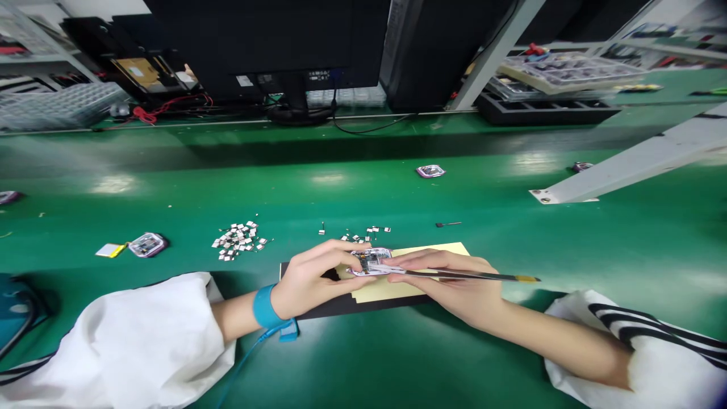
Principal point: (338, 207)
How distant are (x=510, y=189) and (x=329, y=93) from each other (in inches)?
22.37

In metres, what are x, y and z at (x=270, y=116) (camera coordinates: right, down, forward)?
(-0.208, -0.370, 0.539)

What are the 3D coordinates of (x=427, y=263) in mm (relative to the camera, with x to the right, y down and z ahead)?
(76, 63, 150)

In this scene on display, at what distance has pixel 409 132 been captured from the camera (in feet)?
1.533

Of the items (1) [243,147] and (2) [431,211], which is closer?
(2) [431,211]

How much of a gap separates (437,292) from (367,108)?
651 millimetres

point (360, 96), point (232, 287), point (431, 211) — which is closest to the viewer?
point (232, 287)

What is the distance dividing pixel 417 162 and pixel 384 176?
0.411 feet

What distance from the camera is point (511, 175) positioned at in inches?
14.27

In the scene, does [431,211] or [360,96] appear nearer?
[431,211]

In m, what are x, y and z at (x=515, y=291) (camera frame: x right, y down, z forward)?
(0.228, 0.143, 0.225)

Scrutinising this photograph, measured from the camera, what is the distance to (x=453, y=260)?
0.144 metres

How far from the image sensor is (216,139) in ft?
2.040

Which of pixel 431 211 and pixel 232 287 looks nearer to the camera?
pixel 232 287

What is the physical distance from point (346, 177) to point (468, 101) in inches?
19.13

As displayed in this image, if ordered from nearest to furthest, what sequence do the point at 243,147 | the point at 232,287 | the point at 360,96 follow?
the point at 232,287, the point at 360,96, the point at 243,147

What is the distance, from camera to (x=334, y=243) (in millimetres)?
185

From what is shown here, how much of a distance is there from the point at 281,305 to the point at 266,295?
2.5 cm

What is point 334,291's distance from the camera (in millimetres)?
177

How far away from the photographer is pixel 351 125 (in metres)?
0.562

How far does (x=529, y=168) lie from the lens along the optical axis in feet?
1.230

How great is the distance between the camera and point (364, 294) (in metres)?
0.218

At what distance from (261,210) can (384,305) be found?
261 millimetres
